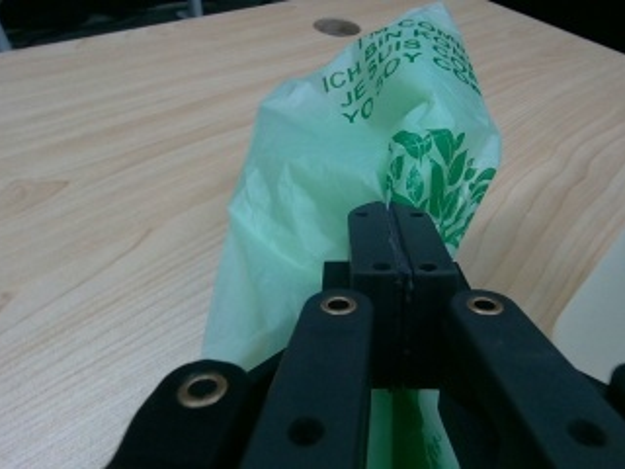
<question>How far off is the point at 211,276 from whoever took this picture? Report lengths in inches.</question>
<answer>Roughly 8 inches.</answer>
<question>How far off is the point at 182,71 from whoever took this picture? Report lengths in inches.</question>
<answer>Roughly 14 inches.</answer>
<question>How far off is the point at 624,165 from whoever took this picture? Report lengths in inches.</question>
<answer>Roughly 12 inches.</answer>
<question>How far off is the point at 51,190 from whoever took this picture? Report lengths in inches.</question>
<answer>Roughly 10 inches.</answer>
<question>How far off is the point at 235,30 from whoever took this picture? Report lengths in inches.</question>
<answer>Roughly 16 inches.</answer>
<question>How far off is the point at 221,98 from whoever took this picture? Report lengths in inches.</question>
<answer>Roughly 13 inches.</answer>
